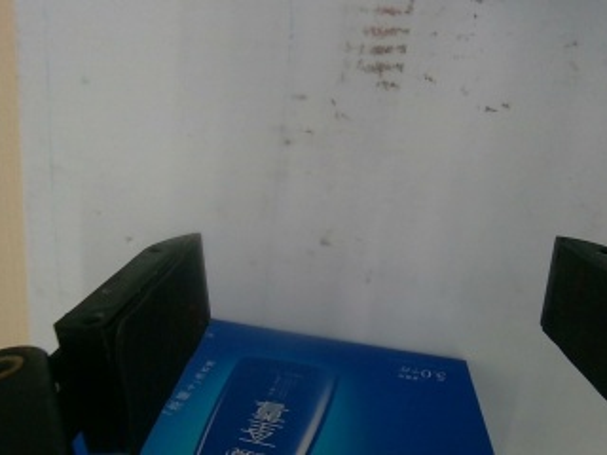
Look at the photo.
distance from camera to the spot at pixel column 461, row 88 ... 26.0 centimetres
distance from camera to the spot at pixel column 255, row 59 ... 28.3 centimetres
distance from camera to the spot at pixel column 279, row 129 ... 29.0 centimetres
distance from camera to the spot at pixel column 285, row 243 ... 30.8 centimetres
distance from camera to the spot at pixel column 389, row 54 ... 26.5 centimetres
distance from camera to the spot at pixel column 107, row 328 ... 6.3 centimetres
